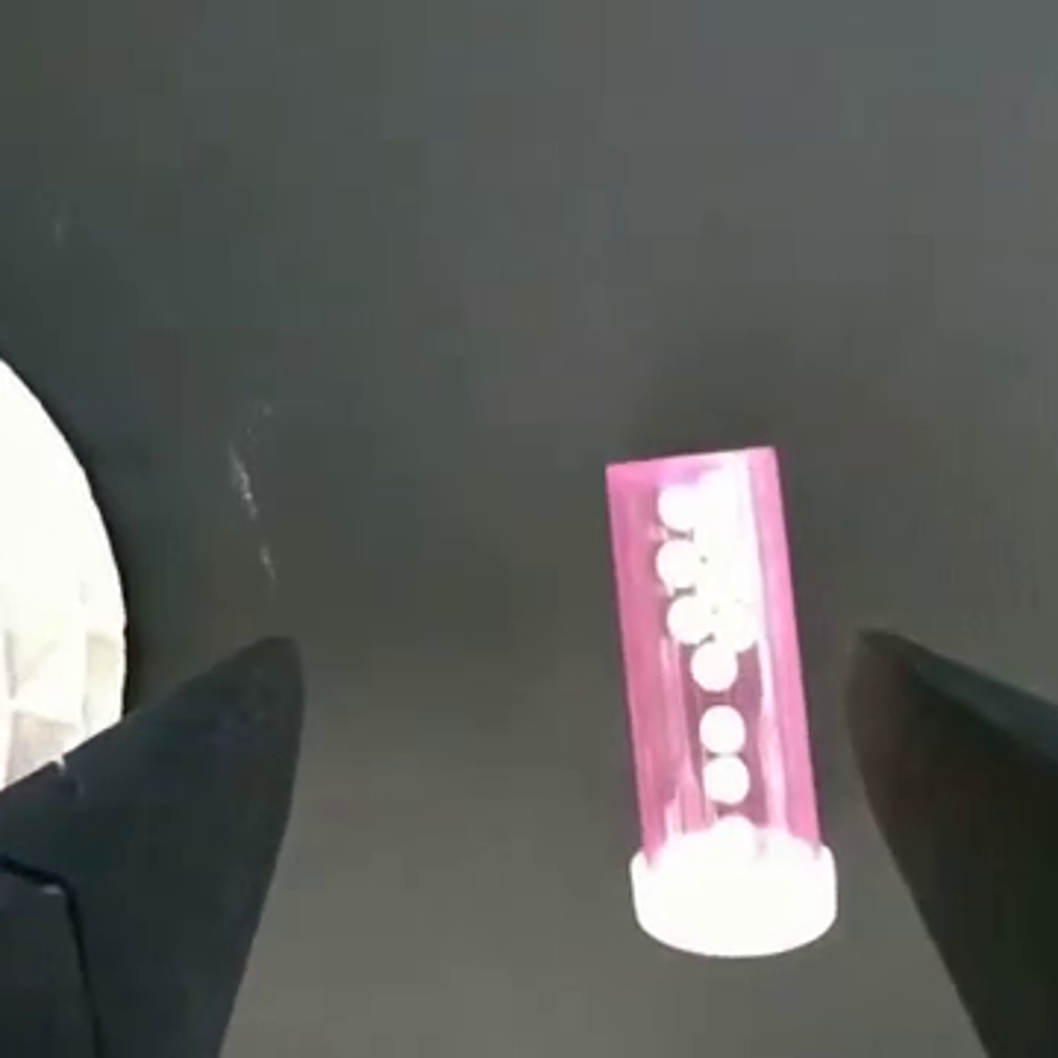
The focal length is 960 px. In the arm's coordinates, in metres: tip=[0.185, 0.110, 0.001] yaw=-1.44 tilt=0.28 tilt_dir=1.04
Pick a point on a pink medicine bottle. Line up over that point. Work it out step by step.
Pink medicine bottle: at (727, 692)
Spot straight below the gripper: (612, 657)
Error right in the picture ≈ 0.014 m
Error up in the picture ≈ 0.004 m
Picture right, in the arm's axes = (cos(yaw), sin(yaw)) = (cos(-1.44), sin(-1.44)) = (0.130, -0.991)
Picture up, in the arm's axes = (-sin(yaw), cos(yaw)) = (0.991, 0.130)
Move = error right · picture right + error up · picture up = 0.014 · (0.130, -0.991) + 0.004 · (0.991, 0.130) = (0.006, -0.013) m
New position = tip + move = (0.185, 0.110) + (0.006, -0.013) = (0.191, 0.097) m
Length of the move = √(0.006² + (-0.013)²) = 0.014 m
Already lined up (within 0.02 m)? 0.014 < 0.02, so yes
